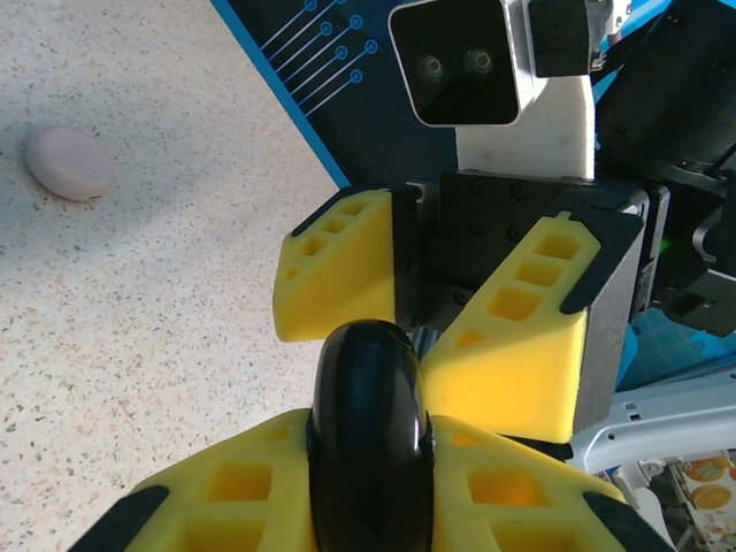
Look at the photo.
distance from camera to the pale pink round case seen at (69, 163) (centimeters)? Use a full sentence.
The pale pink round case seen at (69, 163) sits 27.1cm from the camera.
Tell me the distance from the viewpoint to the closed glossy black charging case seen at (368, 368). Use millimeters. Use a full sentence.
Measured from the camera, the closed glossy black charging case seen at (368, 368) is 77mm away.
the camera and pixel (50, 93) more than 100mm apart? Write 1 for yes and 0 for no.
1
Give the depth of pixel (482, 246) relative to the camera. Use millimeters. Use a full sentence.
The camera sees pixel (482, 246) at a depth of 167mm.
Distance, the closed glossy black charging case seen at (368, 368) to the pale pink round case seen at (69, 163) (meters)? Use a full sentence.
The pale pink round case seen at (69, 163) lies at a distance from the closed glossy black charging case seen at (368, 368) of about 0.280m.
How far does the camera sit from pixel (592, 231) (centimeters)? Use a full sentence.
Along the camera's viewing axis, pixel (592, 231) is 11.5cm out.
